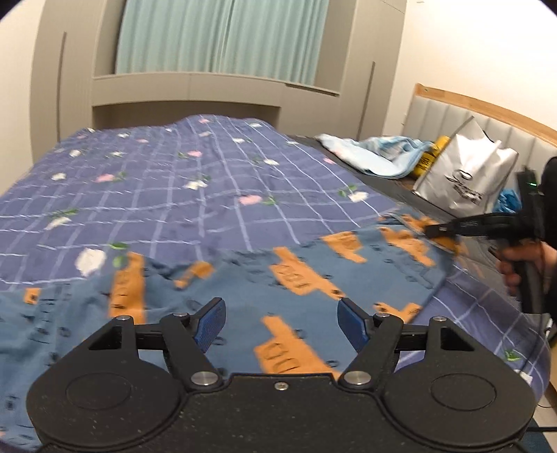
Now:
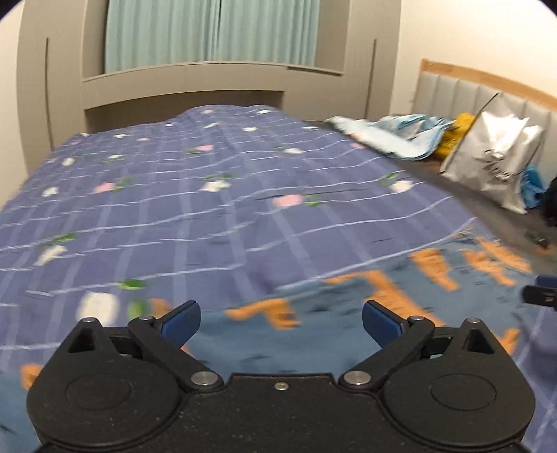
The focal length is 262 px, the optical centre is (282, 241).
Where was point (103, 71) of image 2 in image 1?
[113, 72]
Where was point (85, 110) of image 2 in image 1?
[93, 107]
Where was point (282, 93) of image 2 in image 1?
[279, 109]
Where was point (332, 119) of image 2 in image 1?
[320, 137]
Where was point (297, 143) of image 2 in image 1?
[276, 155]
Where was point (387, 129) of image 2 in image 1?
[370, 148]
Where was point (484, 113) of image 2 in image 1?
[458, 136]
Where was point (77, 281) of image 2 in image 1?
[77, 241]
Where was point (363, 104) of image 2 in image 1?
[357, 124]
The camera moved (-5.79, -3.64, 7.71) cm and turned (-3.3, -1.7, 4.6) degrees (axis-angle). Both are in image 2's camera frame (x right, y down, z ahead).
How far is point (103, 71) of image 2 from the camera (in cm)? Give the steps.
In image 1: (113, 72)
Lens distortion: too large to triangulate
Depth by eye: about 131.6 cm
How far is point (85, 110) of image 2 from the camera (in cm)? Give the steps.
In image 1: (93, 107)
Lens distortion: too large to triangulate
Depth by eye: about 113.2 cm
